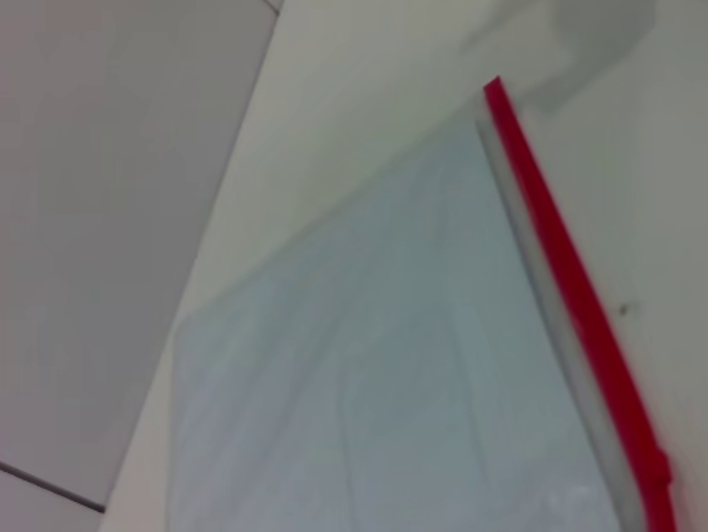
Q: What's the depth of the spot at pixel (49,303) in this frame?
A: 20.6 inches
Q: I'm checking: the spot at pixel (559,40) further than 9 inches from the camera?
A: yes
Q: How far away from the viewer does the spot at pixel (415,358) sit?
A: 14.7 inches
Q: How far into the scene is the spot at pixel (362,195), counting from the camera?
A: 18.9 inches
